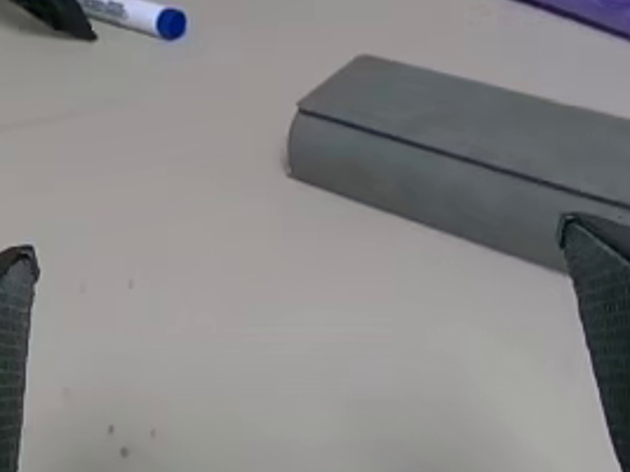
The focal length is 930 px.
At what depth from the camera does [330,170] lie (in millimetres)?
310

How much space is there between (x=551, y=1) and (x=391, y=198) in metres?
0.17

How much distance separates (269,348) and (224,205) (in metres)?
0.07

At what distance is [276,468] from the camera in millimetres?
220

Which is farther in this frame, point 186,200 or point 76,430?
point 186,200

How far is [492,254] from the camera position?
285 mm

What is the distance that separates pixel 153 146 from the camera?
341 mm

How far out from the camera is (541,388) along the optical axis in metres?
0.24

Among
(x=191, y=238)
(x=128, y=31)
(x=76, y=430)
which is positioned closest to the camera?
(x=76, y=430)

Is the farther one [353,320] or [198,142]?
[198,142]

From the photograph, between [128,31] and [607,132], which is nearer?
[607,132]

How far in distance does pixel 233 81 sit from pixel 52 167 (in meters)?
0.09

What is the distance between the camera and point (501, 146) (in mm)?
280

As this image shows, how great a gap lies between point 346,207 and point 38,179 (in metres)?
0.11

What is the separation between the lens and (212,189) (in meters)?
0.32

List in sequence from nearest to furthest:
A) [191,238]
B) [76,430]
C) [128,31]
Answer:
[76,430], [191,238], [128,31]

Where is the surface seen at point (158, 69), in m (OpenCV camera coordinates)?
(-0.067, -0.072, 0.392)

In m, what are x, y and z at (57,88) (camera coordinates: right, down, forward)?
(-0.108, -0.062, 0.380)

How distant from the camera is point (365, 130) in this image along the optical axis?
0.30m

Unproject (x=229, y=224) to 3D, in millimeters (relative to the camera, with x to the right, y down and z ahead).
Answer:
(-28, -4, 301)

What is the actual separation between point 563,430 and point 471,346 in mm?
36

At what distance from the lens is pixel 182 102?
0.37 m

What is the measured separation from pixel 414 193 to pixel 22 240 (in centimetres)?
12.7
